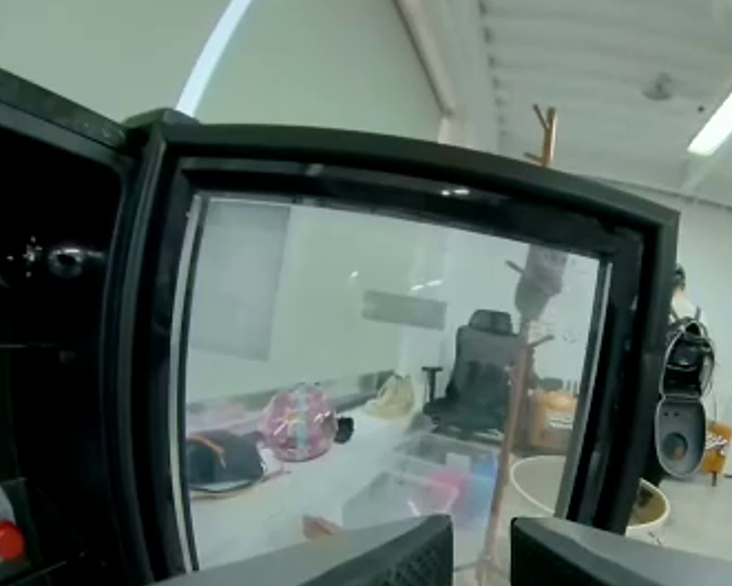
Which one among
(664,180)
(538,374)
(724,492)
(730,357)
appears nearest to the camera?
(538,374)

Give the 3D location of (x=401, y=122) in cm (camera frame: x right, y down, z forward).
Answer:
(16.1, -99.2, 191.1)

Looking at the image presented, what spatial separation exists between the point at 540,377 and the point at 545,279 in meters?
0.069

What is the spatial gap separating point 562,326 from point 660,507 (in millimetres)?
1189

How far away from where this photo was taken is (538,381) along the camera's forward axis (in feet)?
0.663

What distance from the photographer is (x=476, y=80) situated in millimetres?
2229

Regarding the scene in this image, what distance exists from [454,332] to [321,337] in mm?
96

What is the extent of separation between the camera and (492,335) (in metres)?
0.216

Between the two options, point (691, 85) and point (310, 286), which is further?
point (691, 85)

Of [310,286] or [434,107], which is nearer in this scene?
[310,286]

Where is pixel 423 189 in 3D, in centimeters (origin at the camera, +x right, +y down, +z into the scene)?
(3.5, -6.9, 21.8)

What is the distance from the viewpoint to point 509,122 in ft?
9.280

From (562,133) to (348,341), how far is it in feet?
11.082

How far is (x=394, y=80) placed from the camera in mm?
1755

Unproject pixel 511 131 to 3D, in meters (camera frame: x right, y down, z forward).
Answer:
(1.297, -1.617, 2.934)

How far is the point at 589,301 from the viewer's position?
0.636 ft

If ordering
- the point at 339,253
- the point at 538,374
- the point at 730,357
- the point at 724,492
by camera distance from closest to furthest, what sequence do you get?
the point at 538,374
the point at 339,253
the point at 724,492
the point at 730,357

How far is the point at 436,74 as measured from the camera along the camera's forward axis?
206.1cm

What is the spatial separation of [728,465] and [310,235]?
144.47 inches

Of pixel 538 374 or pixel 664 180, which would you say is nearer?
pixel 538 374

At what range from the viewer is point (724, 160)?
1.806m

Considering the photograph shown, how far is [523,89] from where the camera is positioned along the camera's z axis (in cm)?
234.6

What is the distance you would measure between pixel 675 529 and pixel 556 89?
3.249 meters
